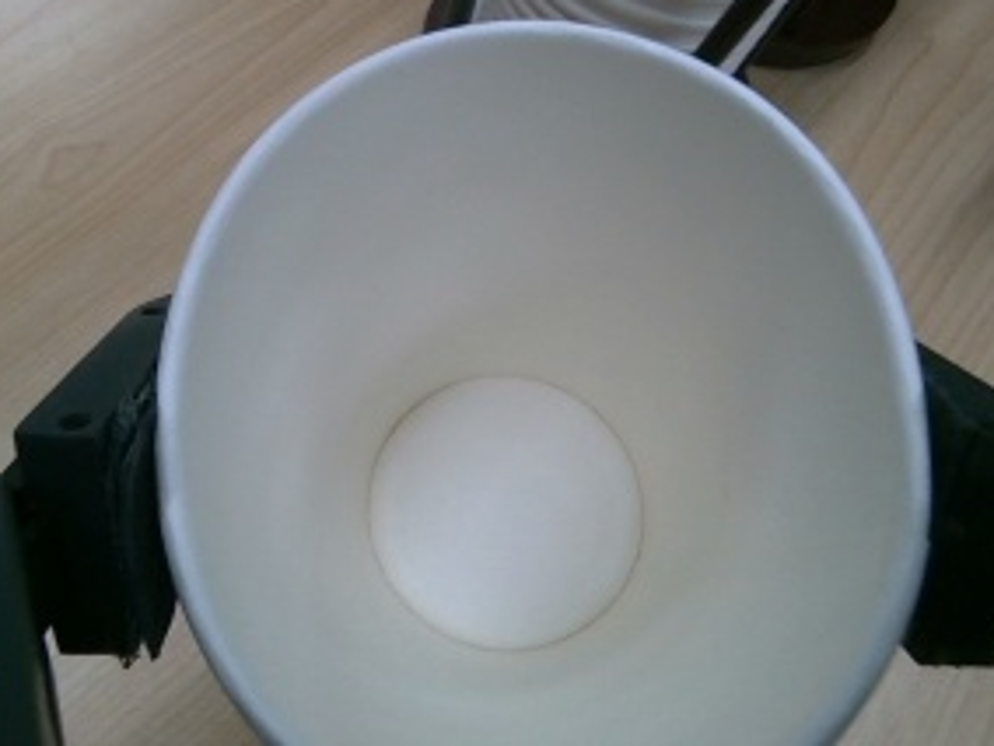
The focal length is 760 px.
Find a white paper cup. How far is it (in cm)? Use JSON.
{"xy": [544, 460], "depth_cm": 13.1}
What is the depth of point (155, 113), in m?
0.223
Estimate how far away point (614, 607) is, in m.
0.112
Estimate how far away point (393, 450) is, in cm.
13.6
